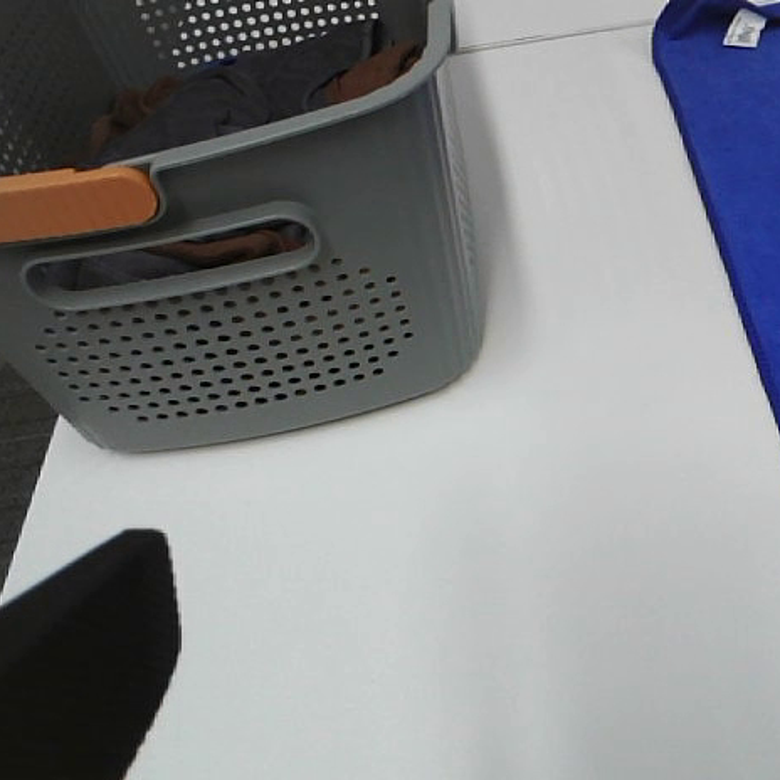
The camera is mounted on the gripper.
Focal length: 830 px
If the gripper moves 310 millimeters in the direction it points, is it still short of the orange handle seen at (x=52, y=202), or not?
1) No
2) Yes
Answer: 1)
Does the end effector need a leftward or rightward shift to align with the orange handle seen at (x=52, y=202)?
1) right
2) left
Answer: 2)
